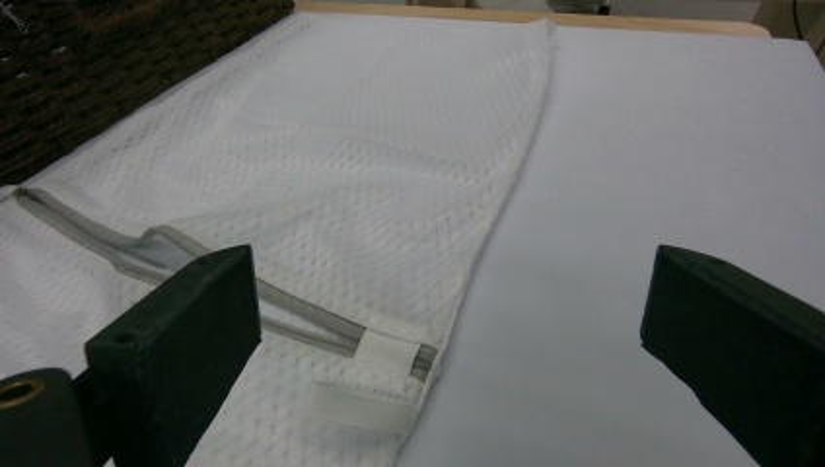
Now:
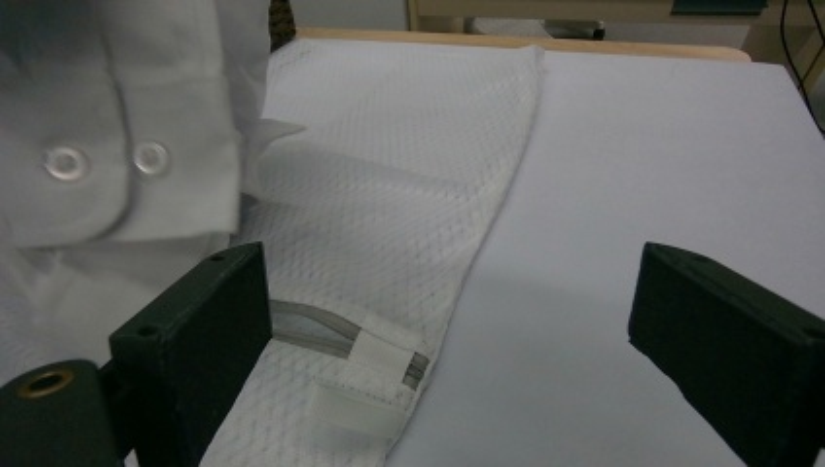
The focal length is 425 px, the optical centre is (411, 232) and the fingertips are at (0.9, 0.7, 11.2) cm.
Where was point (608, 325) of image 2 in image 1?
[621, 322]
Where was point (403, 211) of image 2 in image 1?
[410, 193]
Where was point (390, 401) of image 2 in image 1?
[397, 396]
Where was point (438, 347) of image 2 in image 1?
[447, 335]
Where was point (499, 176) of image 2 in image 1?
[510, 156]
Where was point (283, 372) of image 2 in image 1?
[284, 369]
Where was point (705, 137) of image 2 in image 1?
[724, 117]
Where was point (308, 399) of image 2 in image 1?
[312, 399]
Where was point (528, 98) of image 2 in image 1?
[539, 75]
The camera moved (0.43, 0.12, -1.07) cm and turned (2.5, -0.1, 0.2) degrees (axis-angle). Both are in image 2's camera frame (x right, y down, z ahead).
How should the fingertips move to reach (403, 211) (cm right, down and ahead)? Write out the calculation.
Match in image 1: (410, 193)
Lens distortion: small
With the camera's turn undone = (410, 193) rotated by (-2.5, 0.1, -0.2) degrees = (411, 212)
Shift in x = 411 − 403 = 8 px, too small to triangulate
Depth ≈ 24.6 cm
Right of the camera = (x − centre x) × depth ÷ focal length = (403 − 411) × 24.6 ÷ 425 = -0.5 cm
Down from the camera = (y − centre y) × depth ÷ focal length = (211 − 232) × 24.6 ÷ 425 = -1.2 cm
From the fingertips = (right, down, depth) − fingertips = (-0.5, -1.2, 24.6) − (0.9, 0.7, 11.2) = (-1.4, -1.9, 13.4) cm
Between the fingers? no
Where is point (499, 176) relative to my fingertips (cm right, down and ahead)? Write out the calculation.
Match in image 1: (510, 156)
Lens distortion: small, but the point shifts too little to triangulate reliably
Depth ≈ 26.2 cm
Right of the camera = (x − centre x) × depth ÷ focal length = (499 − 411) × 26.2 ÷ 425 = 5.4 cm
Down from the camera = (y − centre y) × depth ÷ focal length = (176 − 232) × 26.2 ÷ 425 = -3.5 cm
From the fingertips = (right, down, depth) − fingertips = (5.4, -3.5, 26.2) − (0.9, 0.7, 11.2) = (4.5, -4.2, 15.0) cm
Between the fingers? no
